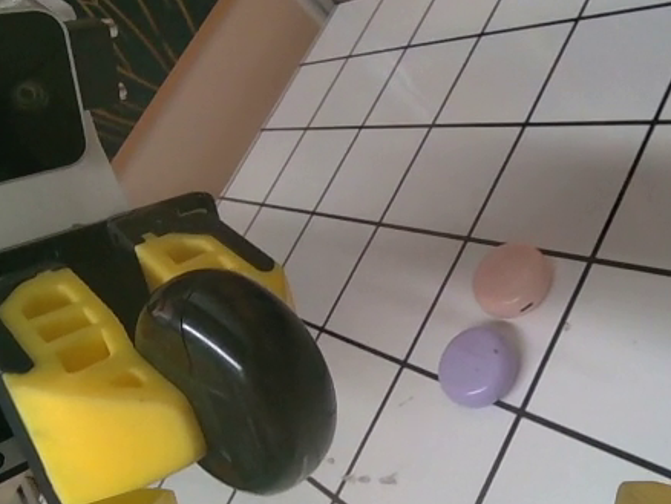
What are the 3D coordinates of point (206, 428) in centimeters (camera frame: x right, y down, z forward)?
(-2.5, 3.5, 11.8)

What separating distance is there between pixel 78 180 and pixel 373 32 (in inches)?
22.73

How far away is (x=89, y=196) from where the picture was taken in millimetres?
186

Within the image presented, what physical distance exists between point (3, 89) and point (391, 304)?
32.6 cm

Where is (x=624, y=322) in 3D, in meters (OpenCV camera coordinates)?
(0.157, 0.038, 0.315)

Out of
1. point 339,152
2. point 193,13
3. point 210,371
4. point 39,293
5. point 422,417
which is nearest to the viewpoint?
point 210,371

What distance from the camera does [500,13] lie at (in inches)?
21.49

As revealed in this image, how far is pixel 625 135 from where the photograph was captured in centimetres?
37.9

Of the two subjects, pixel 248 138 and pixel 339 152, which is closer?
pixel 339 152

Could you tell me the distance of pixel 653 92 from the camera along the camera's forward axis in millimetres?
381

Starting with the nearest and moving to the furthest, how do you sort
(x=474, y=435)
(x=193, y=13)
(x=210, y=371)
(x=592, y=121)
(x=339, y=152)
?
(x=210, y=371), (x=474, y=435), (x=592, y=121), (x=339, y=152), (x=193, y=13)

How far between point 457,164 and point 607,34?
14.2 centimetres

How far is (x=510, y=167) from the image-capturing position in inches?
17.18

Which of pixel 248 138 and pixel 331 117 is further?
pixel 248 138

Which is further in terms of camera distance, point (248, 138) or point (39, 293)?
point (248, 138)

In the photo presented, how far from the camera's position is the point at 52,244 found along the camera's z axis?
0.17 m

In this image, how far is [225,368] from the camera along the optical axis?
0.356 ft

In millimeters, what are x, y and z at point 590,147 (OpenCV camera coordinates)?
(169, -69, 394)

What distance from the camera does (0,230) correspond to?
170mm

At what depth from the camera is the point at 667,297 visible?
30.5 cm

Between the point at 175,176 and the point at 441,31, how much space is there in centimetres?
37.7

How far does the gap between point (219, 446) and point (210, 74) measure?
74.0 centimetres

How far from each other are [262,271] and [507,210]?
11.61 inches
